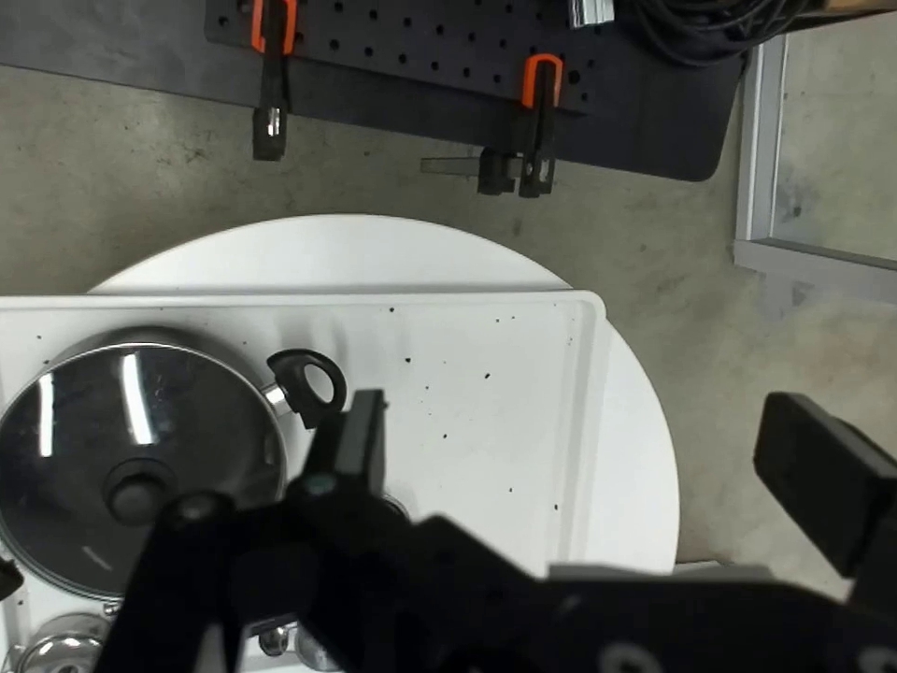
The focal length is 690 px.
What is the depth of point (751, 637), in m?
0.087
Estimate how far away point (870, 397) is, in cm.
205.1
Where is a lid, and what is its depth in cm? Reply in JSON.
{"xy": [142, 426], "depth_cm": 62.4}
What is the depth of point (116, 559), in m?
0.654
